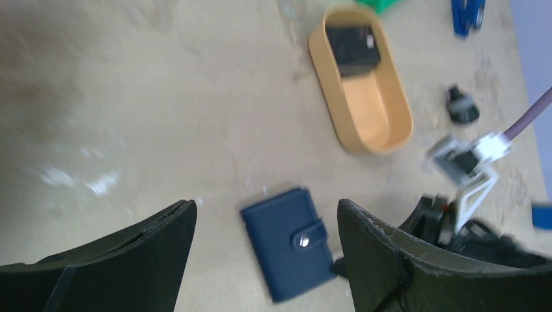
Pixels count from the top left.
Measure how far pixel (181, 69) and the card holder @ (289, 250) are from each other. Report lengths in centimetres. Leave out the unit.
22.0
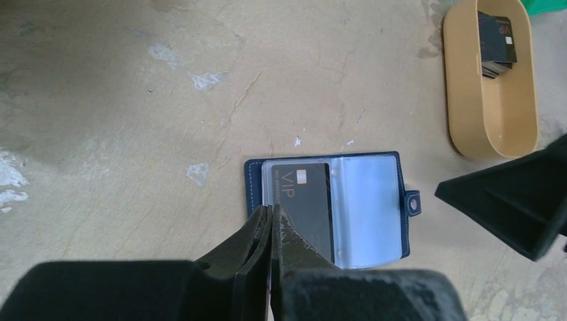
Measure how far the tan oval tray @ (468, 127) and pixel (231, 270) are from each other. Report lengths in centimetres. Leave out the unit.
31.1
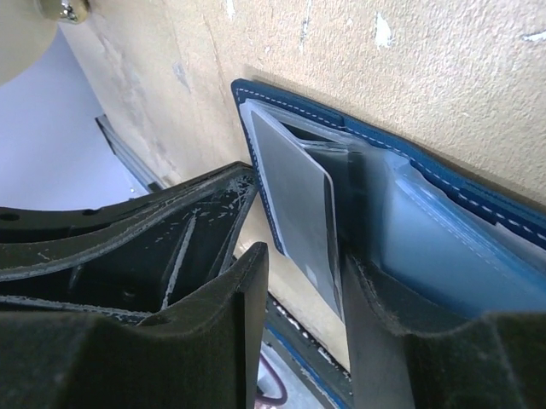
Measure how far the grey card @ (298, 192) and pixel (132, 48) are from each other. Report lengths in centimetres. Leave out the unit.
19.1
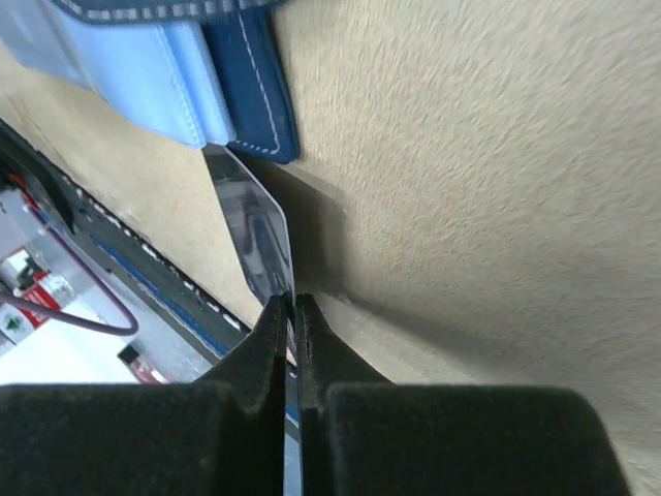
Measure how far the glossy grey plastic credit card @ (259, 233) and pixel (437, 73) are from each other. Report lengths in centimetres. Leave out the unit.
8.0
